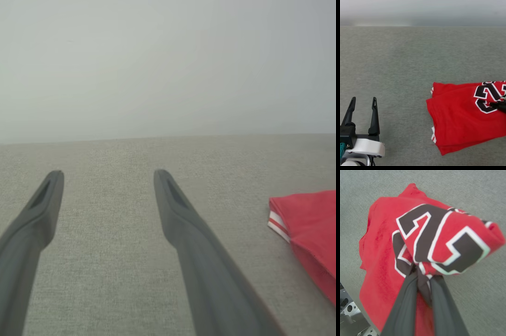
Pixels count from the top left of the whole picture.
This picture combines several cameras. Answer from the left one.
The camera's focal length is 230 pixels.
the pale wall at x=118, y=69 / the spot at x=236, y=123 distance: 13.4 in.
distance from camera to the pale wall at x=118, y=69: 20.6 in.
distance from camera to the spot at x=236, y=123: 25.7 in.
distance camera to the spot at x=119, y=156: 14.3 in.
